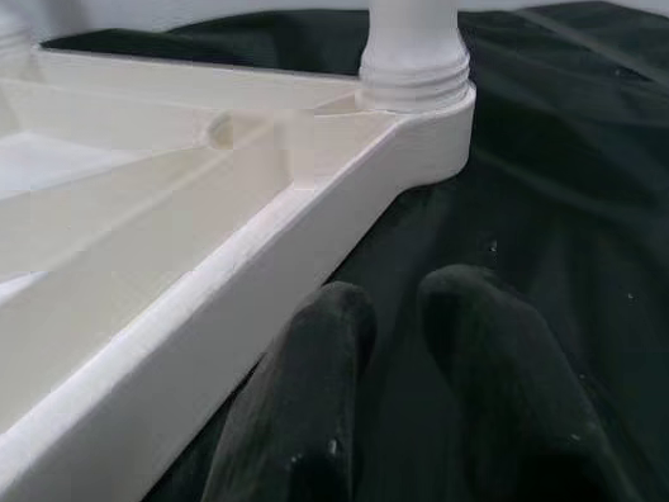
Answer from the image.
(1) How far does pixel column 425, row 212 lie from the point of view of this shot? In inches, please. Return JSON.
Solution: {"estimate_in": 7.4}
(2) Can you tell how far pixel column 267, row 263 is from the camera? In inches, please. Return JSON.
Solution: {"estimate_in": 5.5}
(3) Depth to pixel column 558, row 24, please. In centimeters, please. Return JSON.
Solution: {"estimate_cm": 40.3}
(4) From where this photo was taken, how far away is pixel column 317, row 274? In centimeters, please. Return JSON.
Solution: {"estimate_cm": 17.2}
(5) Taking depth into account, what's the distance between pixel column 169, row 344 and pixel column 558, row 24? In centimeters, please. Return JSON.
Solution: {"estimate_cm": 41.5}
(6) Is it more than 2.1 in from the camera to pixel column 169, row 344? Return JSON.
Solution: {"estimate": true}
